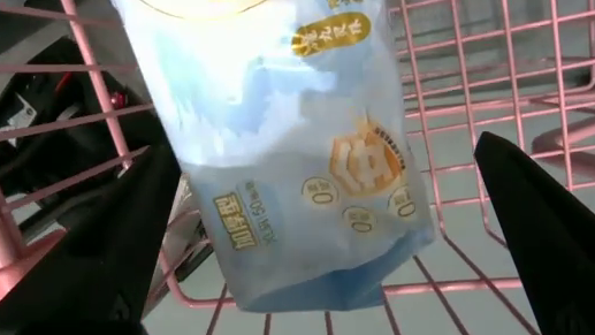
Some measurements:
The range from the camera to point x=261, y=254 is 11.0 centimeters.
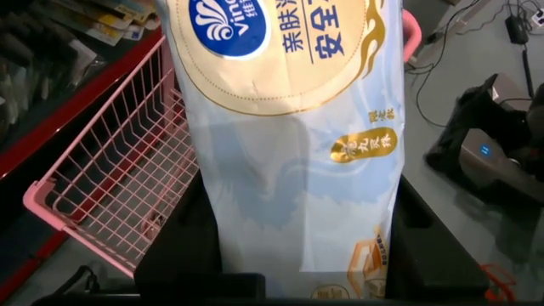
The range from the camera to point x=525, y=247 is 131.9 centimeters.
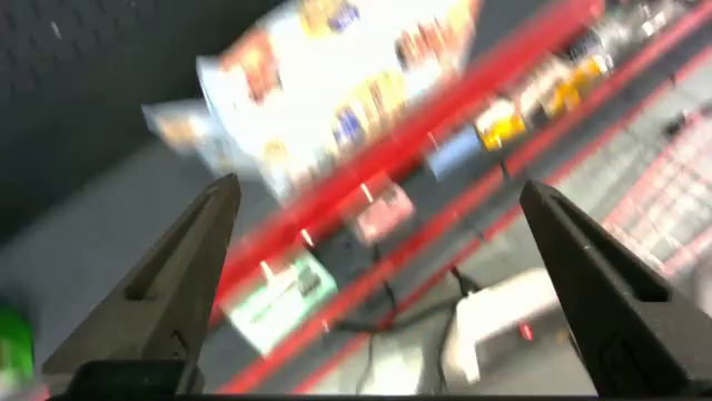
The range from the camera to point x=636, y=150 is 123.7 centimeters.
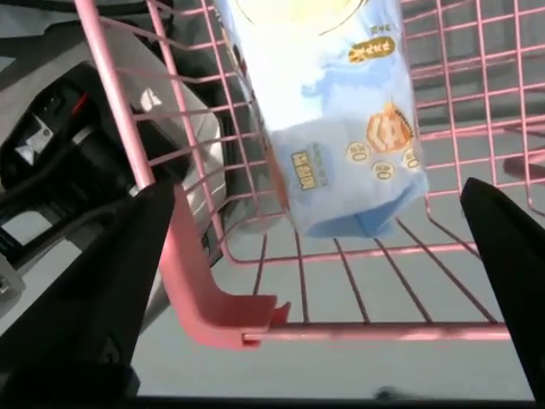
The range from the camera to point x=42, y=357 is 6.9 centimeters.
